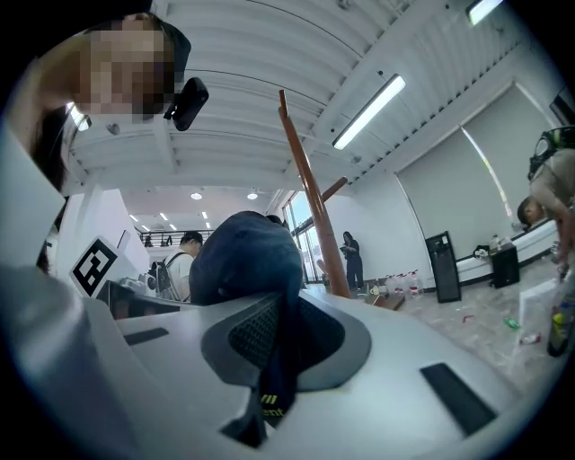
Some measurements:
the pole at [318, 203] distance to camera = 0.29 m.
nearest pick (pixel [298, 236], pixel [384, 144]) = Pixel [384, 144].
